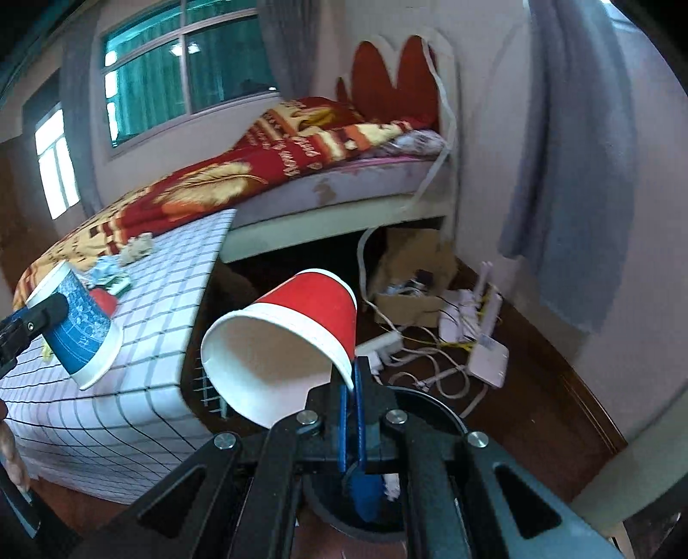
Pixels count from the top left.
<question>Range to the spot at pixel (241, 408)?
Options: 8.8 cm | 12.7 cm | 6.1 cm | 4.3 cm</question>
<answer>12.7 cm</answer>
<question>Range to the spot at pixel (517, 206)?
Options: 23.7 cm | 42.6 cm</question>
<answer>42.6 cm</answer>
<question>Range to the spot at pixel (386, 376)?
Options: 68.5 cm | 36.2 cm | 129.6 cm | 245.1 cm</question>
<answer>68.5 cm</answer>
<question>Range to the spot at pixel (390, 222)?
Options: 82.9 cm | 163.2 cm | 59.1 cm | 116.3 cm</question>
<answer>82.9 cm</answer>
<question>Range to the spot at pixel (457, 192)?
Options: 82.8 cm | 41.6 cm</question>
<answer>82.8 cm</answer>
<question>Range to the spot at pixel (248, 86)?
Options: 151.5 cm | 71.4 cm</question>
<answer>151.5 cm</answer>
